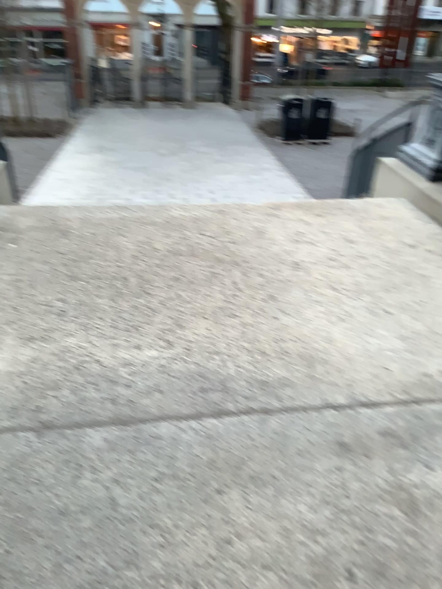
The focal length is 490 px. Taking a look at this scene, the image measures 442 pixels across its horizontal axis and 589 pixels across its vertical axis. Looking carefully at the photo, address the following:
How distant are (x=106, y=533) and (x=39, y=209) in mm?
2862

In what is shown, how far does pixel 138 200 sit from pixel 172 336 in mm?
1914

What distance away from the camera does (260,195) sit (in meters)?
4.12

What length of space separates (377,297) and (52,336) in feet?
5.77

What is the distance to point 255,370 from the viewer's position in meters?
2.19

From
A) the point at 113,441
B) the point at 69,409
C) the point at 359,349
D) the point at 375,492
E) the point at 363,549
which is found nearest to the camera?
the point at 363,549

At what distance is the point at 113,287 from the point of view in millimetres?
2799

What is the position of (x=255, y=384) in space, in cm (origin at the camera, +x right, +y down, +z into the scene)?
(15, 42, 211)

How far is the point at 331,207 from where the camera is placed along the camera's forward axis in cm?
398

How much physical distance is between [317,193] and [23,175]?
8.85 ft

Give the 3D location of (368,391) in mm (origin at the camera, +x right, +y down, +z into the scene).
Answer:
(635, 441, 2086)

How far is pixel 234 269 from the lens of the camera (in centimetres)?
304

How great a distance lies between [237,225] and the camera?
3.65 meters

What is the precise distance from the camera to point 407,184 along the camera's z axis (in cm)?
435

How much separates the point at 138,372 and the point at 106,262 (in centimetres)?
112

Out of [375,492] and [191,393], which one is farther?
[191,393]

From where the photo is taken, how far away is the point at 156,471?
1.71 meters

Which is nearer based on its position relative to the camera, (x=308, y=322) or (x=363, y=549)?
(x=363, y=549)

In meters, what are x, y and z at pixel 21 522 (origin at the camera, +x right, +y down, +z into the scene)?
(-0.63, 0.74, 1.54)

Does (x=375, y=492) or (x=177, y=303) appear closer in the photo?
(x=375, y=492)

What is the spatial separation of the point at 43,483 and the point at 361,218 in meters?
2.99

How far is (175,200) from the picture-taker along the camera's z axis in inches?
159

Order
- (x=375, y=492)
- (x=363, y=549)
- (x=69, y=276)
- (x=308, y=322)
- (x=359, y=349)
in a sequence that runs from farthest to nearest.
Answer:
(x=69, y=276), (x=308, y=322), (x=359, y=349), (x=375, y=492), (x=363, y=549)
